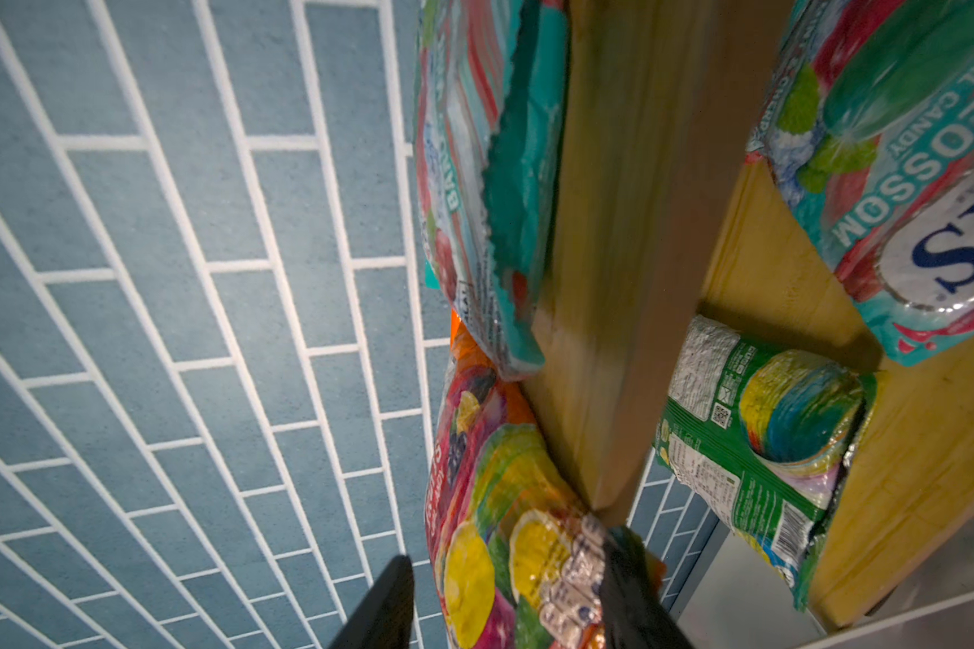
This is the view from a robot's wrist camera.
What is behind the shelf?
There is a wall of blue-grey tiles with white grout lines.
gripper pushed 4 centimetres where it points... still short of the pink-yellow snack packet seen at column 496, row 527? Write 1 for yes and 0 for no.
0
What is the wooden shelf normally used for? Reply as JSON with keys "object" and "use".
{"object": "wooden shelf", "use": "holding or displaying items"}
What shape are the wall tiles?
Rectangular, like bricks
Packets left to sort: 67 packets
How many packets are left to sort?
67 packets
